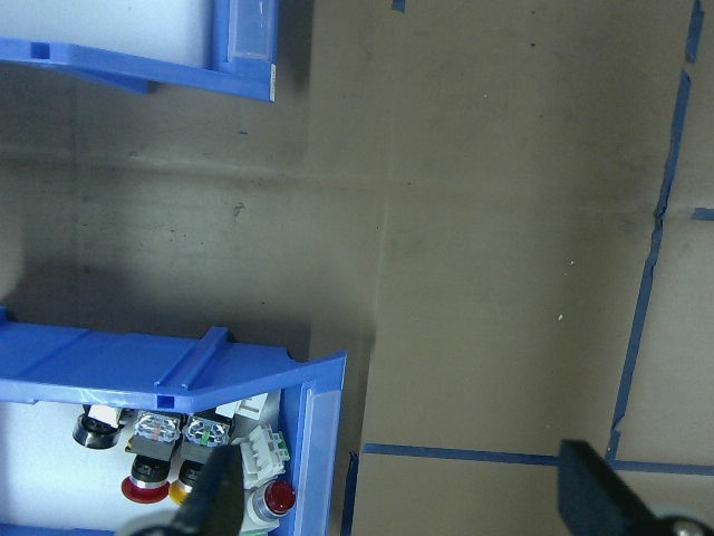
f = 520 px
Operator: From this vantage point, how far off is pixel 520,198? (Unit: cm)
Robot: 43.2 cm
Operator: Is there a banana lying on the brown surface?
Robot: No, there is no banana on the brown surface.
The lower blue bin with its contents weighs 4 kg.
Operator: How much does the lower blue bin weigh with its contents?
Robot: It weighs 4 kg with its contents.
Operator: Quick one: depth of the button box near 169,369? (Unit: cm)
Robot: 36.0 cm
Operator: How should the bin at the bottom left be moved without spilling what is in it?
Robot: Keep it level and lift it slowly so the loose parts stay inside.
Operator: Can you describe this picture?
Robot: Two blue plastic bins sit on a brown surface marked with strips of blue tape, and the lower bin holds electrical push buttons and other small parts, with dark gripper fingers at the bottom edge.
